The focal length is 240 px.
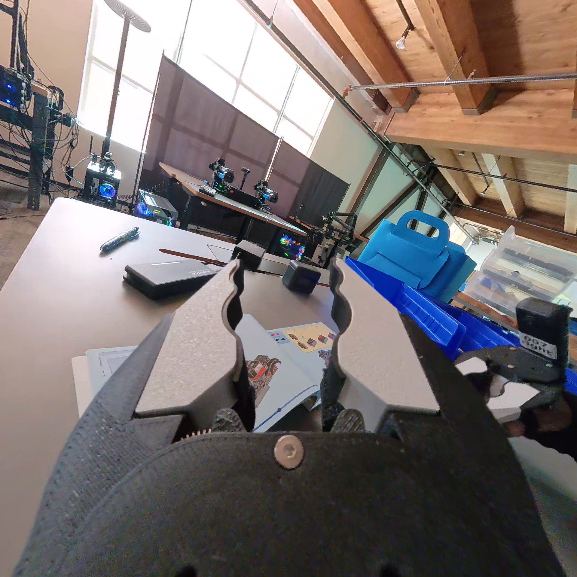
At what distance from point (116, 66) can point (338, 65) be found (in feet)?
10.359

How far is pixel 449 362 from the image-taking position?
74mm

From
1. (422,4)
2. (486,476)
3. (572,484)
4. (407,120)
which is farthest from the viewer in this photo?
(407,120)

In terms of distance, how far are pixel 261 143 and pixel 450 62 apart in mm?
2516

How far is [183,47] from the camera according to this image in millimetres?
2875

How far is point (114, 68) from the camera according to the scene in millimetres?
2631

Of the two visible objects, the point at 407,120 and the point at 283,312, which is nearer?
the point at 283,312

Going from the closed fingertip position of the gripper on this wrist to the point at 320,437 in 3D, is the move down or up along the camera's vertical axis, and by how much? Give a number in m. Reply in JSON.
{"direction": "down", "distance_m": 0.048}

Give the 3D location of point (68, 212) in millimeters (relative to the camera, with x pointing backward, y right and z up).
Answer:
(-414, -377, 130)

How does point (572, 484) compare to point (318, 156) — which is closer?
point (572, 484)

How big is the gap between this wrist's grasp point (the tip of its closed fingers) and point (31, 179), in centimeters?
296.4

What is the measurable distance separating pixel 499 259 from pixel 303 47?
3.921m

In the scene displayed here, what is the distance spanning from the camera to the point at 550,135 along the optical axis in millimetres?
2958

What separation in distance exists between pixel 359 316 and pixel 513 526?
0.059 m

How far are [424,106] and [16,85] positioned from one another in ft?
16.673

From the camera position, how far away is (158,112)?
2774 millimetres

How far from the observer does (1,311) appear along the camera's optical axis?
7.90 inches

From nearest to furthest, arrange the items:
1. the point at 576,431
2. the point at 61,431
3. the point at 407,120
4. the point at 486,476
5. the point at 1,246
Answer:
the point at 486,476 → the point at 61,431 → the point at 576,431 → the point at 1,246 → the point at 407,120

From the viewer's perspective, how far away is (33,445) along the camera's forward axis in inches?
5.42

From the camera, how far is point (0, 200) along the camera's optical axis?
2017mm

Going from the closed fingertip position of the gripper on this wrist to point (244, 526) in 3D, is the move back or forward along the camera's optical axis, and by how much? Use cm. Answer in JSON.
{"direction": "back", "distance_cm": 11.1}

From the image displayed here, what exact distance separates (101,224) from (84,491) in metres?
0.502

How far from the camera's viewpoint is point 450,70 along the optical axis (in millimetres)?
2964

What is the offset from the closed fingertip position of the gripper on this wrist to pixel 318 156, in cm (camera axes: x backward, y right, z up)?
(-434.0, 56.0, 243.0)

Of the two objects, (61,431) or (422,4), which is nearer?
(61,431)

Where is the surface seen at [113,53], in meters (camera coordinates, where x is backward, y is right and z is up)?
(-2.618, -1.896, 2.536)

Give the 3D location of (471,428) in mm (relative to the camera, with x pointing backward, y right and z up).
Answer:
(-58, 44, -33)
